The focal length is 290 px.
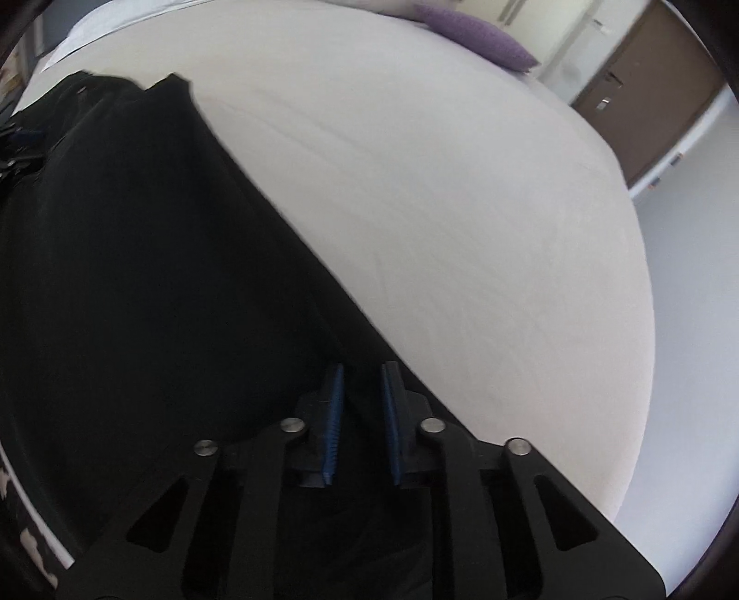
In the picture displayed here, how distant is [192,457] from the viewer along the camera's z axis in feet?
0.204

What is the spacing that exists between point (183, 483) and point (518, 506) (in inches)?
3.35

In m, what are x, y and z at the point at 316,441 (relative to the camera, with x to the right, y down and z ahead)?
(-0.016, 0.040, 0.077)

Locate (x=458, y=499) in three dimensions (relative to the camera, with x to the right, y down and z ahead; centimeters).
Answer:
(2.0, 4.3, 5.2)

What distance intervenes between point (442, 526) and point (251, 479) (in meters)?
0.046

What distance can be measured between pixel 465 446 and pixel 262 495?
2.13 inches

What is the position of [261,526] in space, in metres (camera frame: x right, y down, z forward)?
(-0.022, 0.045, 0.043)

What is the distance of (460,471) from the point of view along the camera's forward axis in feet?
0.199

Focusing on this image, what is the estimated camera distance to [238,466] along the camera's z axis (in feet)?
0.208

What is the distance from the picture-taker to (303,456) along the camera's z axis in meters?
0.071

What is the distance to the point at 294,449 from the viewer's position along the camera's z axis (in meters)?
0.073

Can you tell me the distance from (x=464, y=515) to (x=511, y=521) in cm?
1.6

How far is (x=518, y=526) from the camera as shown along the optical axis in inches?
1.75

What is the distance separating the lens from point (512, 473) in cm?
5.9

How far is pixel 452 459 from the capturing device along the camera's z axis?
0.065 m

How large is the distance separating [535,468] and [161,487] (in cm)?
9.9

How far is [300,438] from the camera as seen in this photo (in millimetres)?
75
